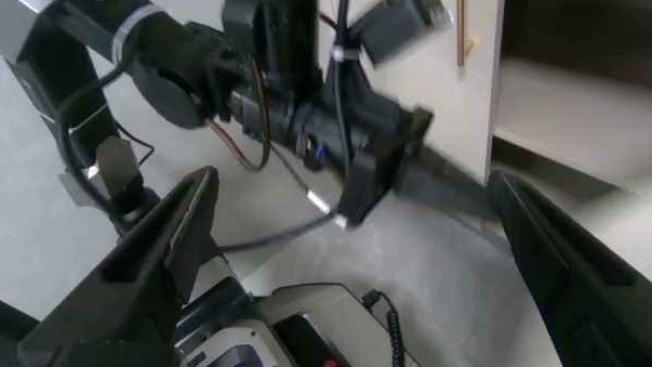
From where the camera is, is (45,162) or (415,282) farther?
(415,282)

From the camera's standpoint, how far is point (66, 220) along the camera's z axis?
27.98 inches

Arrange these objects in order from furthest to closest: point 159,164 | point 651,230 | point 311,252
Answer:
point 311,252, point 159,164, point 651,230

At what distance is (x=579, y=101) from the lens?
62.9 cm

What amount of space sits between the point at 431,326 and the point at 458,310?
78 millimetres

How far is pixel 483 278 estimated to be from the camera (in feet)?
2.92

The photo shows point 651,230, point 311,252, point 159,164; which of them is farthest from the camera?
point 311,252

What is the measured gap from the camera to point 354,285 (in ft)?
3.24

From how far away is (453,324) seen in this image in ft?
2.77

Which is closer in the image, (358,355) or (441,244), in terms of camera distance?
(358,355)

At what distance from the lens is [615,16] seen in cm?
74.7

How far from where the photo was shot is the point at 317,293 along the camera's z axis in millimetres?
722

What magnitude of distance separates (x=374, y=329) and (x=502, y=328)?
0.36 meters

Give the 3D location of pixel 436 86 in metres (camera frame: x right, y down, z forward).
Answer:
(0.213, -0.189, 0.684)

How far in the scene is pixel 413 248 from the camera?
3.292ft

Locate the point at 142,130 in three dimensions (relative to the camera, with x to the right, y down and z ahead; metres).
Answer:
(-0.374, -0.108, 0.723)

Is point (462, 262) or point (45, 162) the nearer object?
point (45, 162)

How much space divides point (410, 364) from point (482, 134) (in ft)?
1.44

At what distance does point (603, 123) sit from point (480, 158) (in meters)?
0.21

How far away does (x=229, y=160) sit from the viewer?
889 millimetres

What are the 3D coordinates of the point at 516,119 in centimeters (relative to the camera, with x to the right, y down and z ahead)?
(34.9, -11.7, 64.4)

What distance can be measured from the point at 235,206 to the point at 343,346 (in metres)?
0.49

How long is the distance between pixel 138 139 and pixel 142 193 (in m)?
0.24
